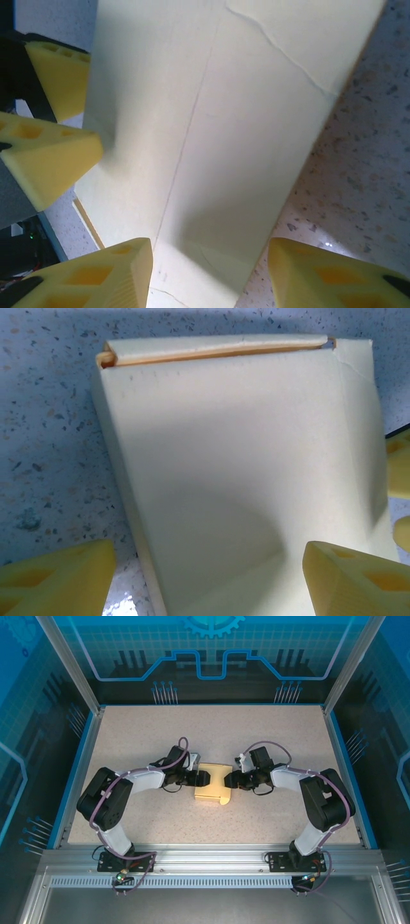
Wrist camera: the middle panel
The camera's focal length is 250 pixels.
How far do I need to slide sideways to line up with the box seen at <237, 469>? No need to be exact. right 10 millimeters
Given the wrist camera frame, should the end effector be moved up or down to point directly at the box seen at <237, 469>? up
